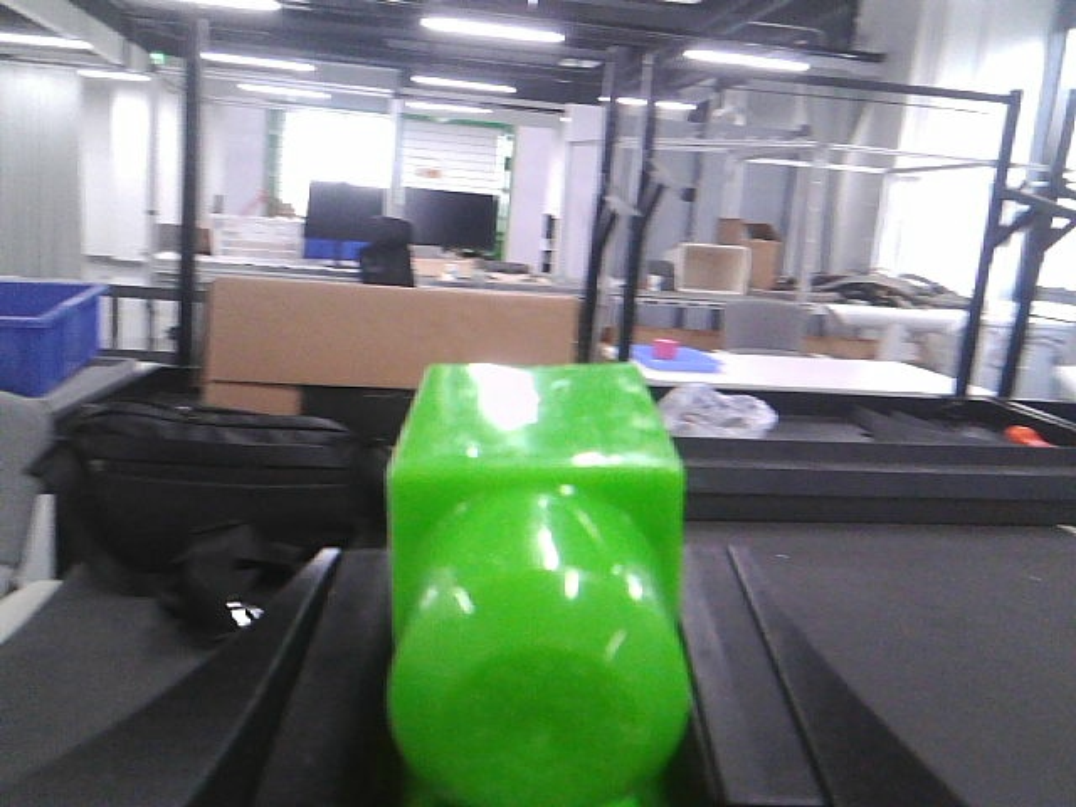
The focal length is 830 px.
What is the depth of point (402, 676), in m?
0.082
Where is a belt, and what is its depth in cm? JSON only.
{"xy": [908, 658], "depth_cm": 77.9}
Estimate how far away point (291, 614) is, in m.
0.099
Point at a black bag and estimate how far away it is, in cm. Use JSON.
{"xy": [204, 479], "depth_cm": 79.9}
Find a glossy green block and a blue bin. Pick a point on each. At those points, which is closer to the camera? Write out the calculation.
Glossy green block: at (538, 506), depth ≈ 8.7 cm
Blue bin: at (42, 328), depth ≈ 145.3 cm
Comparison: 8.7 < 145.3
Closer: glossy green block
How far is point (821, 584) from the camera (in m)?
0.928
